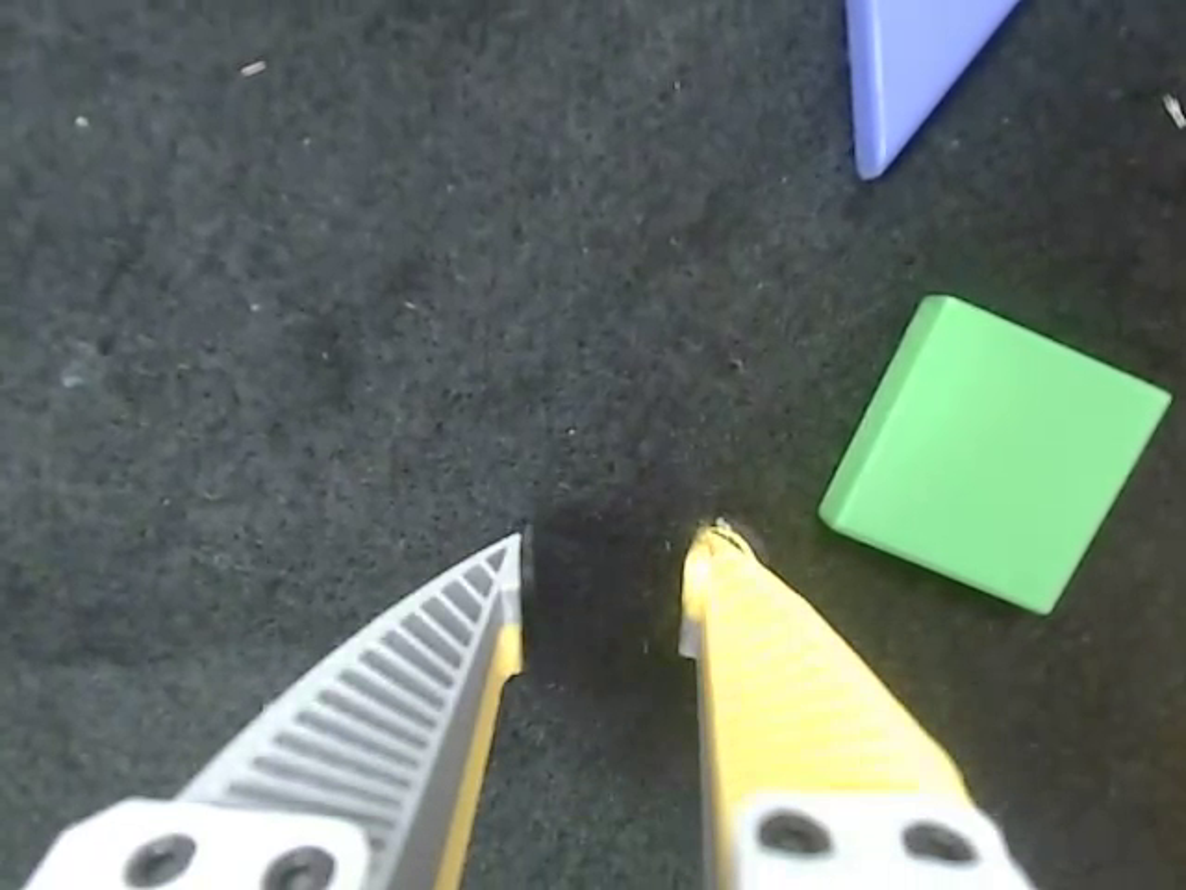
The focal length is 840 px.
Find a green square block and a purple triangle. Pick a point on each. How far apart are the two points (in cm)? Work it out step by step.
Green square block: at (997, 444), depth: about 12.7 cm
Purple triangle: at (912, 47), depth: about 11.9 cm
Gap in the image plane: about 5.8 cm
Depth gap = 12.7 - 11.9 = 0.8 cm
Total distance = sqrt(gap in the image plane^2 + depth gap^2) = sqrt(5.8^2 + 0.8^2) = 5.9 cm
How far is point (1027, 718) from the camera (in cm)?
14.5
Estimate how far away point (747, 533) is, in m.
0.14
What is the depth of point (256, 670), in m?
0.15
